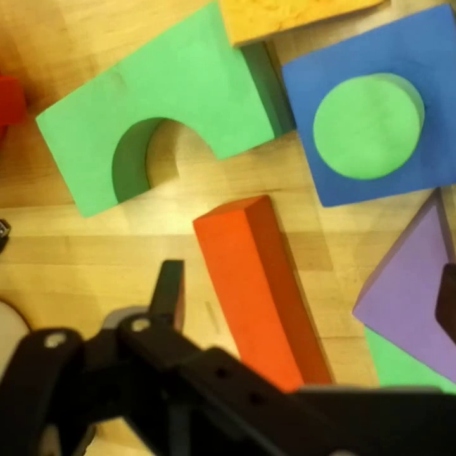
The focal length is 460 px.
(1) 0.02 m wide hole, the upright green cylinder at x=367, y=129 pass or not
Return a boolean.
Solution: False
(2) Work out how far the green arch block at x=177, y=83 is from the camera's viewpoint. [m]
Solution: 0.251 m.
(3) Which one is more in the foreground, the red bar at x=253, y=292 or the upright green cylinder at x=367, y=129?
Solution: The upright green cylinder.
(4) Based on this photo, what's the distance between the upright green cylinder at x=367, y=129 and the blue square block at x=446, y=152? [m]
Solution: 0.053 m.
